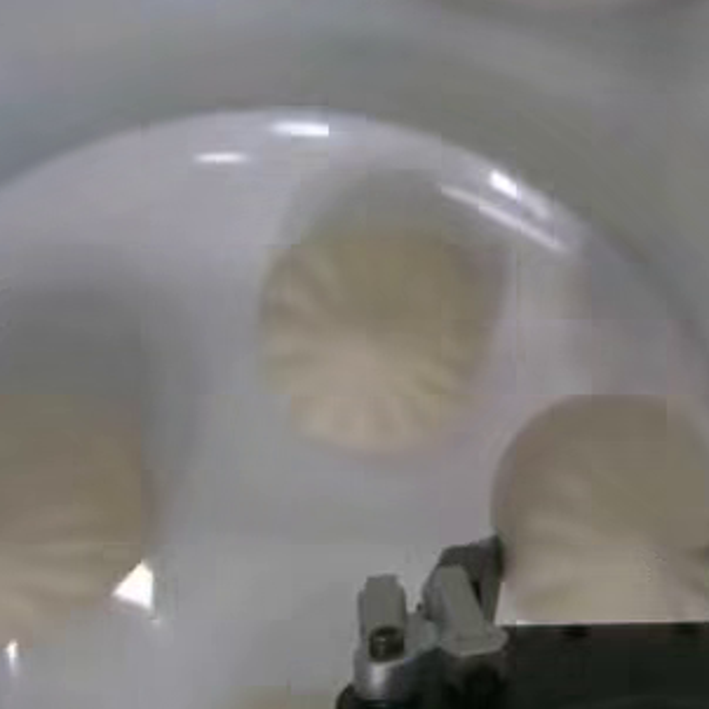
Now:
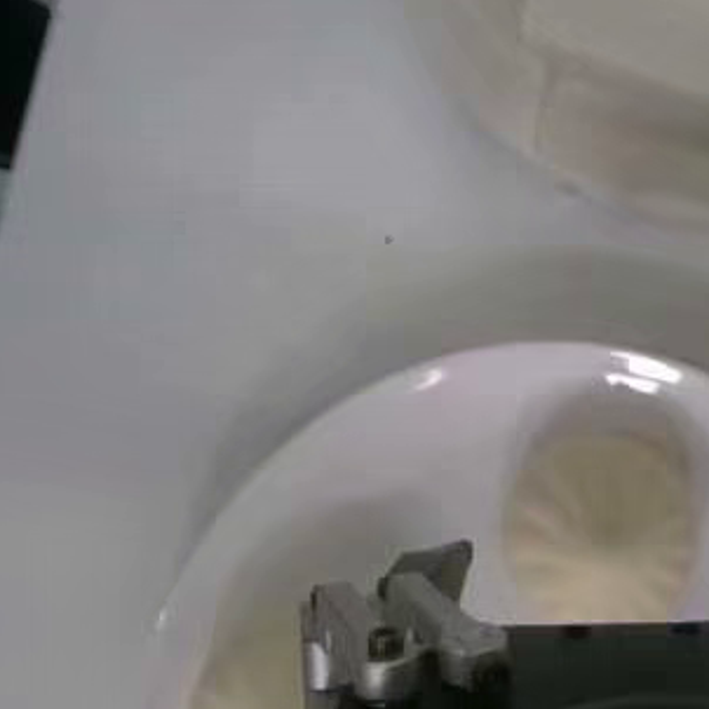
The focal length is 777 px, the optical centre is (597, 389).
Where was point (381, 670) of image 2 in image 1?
on the gripper
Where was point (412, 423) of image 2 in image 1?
[138, 194]
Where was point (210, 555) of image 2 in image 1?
out of view
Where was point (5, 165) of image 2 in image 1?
out of view
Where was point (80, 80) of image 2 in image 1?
out of view
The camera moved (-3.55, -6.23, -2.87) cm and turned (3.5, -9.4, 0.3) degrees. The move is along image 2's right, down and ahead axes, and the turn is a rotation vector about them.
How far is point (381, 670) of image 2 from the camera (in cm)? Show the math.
Match in image 1: it moves with the camera, so can't triangulate
Depth by eye ≈ 14.9 cm
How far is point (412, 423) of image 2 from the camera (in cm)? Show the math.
Match in image 1: (138, 194)
Lens distortion: small
With the camera's turn undone = (138, 194) rotated by (-3.5, 9.4, -0.3) degrees = (300, 259)
Parallax in y = 259 - 423 = -164 px
Pixels from centre = 259 - 389 = -130 px
Depth = (focal length · move down - pixels from centre · move ahead) / parallax = (777 · (-6.23) - (-130) · (-2.87)) / (-164) = (-4840.71 - 373.1) / (-164) = -5213.81 / (-164) = 31.8 cm
